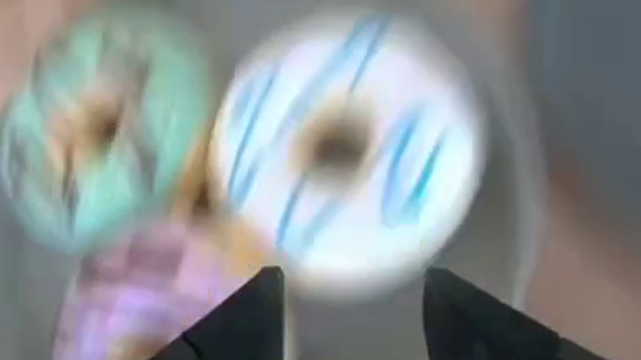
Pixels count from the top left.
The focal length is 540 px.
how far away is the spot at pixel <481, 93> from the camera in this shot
6.5 inches

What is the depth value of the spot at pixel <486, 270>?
6.2 inches

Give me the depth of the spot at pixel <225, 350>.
2.7 inches

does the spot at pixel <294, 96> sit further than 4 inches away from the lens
yes

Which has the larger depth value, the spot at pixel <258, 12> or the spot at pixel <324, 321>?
the spot at pixel <258, 12>

